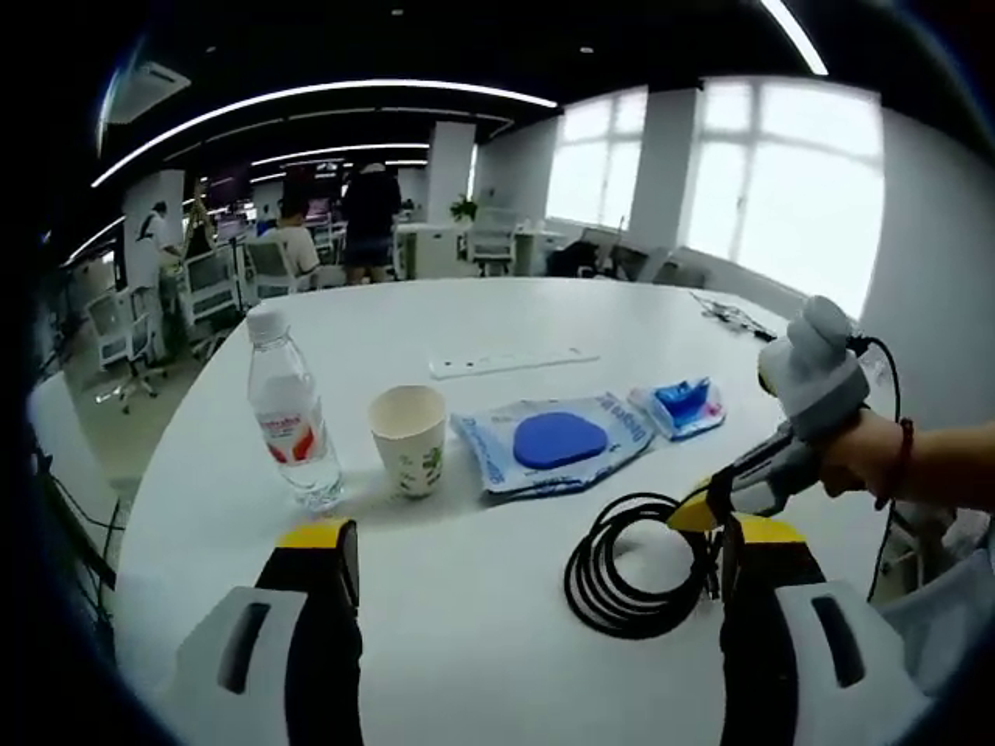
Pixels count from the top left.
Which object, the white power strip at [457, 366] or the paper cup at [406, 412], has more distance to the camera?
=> The white power strip, I'd say.
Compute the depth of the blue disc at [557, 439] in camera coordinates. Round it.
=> 14 inches.
